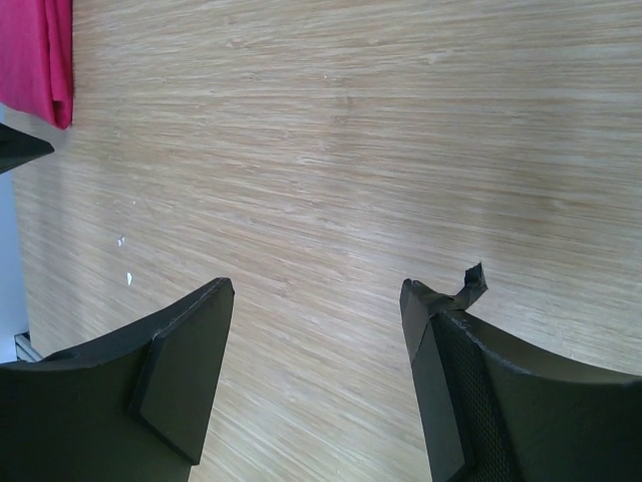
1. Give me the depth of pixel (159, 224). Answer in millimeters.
Estimated at 385 mm.
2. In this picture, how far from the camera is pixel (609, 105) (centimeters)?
Approximately 16.8 cm.
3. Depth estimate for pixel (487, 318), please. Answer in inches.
8.4 in, roughly.
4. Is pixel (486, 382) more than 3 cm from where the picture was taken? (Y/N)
Y.
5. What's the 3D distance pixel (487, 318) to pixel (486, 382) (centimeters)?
14.9 cm
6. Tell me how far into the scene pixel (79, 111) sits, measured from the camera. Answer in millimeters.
448 mm or so.
